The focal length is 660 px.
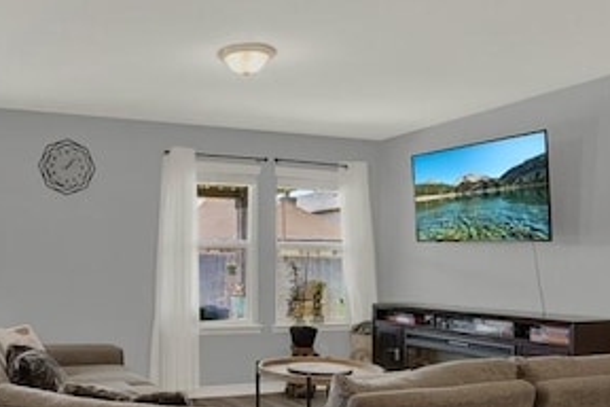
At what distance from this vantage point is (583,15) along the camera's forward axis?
374 cm

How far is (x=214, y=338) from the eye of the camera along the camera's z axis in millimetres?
5859

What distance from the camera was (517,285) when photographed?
5438 mm

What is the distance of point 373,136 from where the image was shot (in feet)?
22.1

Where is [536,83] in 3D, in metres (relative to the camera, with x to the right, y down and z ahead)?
(1.56, -0.80, 5.04)

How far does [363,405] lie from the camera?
214cm

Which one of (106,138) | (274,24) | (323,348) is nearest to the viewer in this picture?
(274,24)

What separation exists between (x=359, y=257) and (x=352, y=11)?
11.2ft

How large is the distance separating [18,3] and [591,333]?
3862 millimetres

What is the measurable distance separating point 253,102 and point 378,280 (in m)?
2.46

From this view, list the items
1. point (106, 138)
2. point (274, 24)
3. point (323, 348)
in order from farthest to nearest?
1. point (323, 348)
2. point (106, 138)
3. point (274, 24)

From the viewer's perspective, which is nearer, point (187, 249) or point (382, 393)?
point (382, 393)

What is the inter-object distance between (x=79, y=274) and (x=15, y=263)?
20.5 inches

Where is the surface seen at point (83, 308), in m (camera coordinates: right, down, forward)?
(-1.83, 0.86, 5.19)

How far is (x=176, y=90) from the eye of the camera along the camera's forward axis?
187 inches

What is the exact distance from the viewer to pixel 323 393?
5585 millimetres

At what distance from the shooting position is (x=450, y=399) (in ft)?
7.51

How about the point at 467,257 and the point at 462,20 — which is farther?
the point at 467,257

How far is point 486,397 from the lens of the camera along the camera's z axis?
236 centimetres

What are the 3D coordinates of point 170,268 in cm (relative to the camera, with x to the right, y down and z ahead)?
(-116, 55, 553)

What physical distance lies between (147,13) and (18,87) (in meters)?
1.66

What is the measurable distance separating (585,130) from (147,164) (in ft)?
10.8

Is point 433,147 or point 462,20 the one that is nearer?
point 462,20
